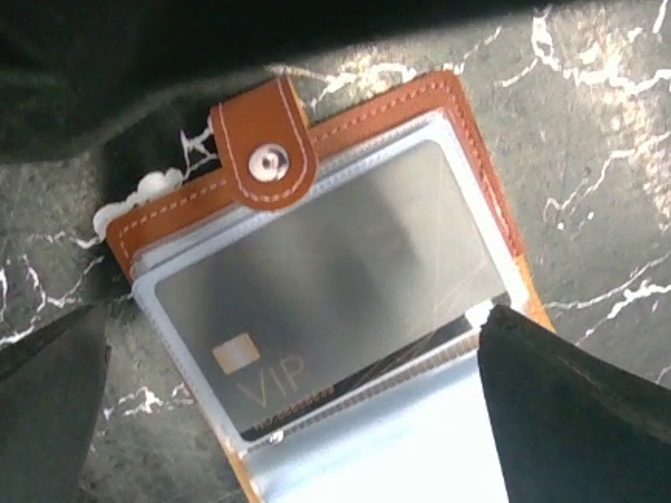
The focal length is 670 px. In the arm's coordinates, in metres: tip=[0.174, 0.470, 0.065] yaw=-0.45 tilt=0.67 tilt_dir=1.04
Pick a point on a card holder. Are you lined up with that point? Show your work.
Card holder: pixel (286, 260)
Where the gripper would land if it went straight down: (283, 280)
Gap right in the image ≈ 0.001 m
Gap up in the image ≈ 0.006 m
Image right, in the arm's axes = (cos(yaw), sin(yaw)) = (cos(-0.45), sin(-0.45)) = (0.900, -0.435)
Image up, in the arm's axes = (-sin(yaw), cos(yaw)) = (0.435, 0.900)
Move = gap right · image right + gap up · image up = 0.001 · (0.900, -0.435) + 0.006 · (0.435, 0.900) = (0.004, 0.005) m
New position = tip + move = (0.174, 0.470) + (0.004, 0.005) = (0.178, 0.475) m
Distance to move = √(0.004² + 0.005²) = 0.006 m
Lined up (within 0.02 m)? 0.006 < 0.02, so yes
